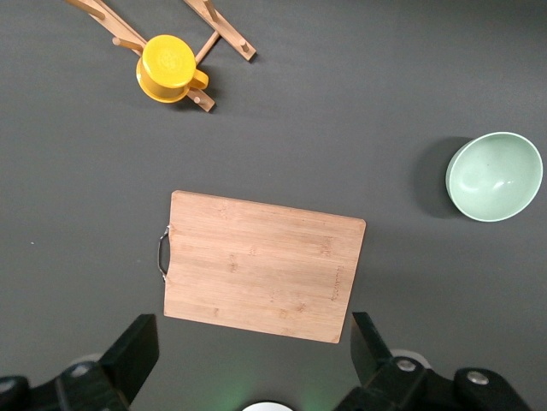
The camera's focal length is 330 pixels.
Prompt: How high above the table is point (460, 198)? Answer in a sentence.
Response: Its height is 2.3 cm.

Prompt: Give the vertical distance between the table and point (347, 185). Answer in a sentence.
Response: It's 0.0 cm up.

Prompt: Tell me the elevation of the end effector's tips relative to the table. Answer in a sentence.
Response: The tips are 40.8 cm up.

